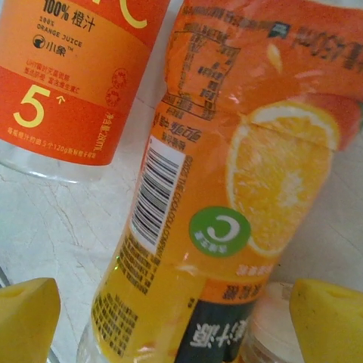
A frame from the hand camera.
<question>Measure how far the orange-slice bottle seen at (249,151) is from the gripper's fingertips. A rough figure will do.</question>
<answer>Approx. 2 in</answer>
